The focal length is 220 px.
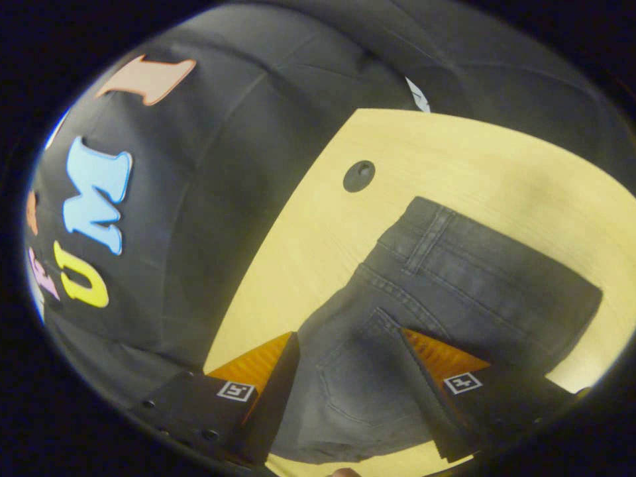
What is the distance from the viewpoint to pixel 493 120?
0.290m

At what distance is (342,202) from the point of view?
0.982 ft

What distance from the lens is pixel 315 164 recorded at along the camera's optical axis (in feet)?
1.363

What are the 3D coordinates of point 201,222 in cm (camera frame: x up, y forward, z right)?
(4.7, 49.2, -30.6)

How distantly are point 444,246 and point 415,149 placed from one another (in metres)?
0.160

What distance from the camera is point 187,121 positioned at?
1.132 ft

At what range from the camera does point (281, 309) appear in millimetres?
319

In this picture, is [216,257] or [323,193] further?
[216,257]

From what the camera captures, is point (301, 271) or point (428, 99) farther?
point (428, 99)

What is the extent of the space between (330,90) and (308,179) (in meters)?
0.300

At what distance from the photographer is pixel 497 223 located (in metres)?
0.132

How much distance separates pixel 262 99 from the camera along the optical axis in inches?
15.44

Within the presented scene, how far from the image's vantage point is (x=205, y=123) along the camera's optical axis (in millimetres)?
369

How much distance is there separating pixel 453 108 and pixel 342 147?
34.9cm

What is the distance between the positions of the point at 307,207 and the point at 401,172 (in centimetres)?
18.2

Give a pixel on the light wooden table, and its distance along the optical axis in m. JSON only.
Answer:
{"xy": [513, 172], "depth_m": 0.126}

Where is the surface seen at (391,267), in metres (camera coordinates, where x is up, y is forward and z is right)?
(-0.031, 0.191, 0.070)

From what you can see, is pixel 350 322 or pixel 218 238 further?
pixel 218 238
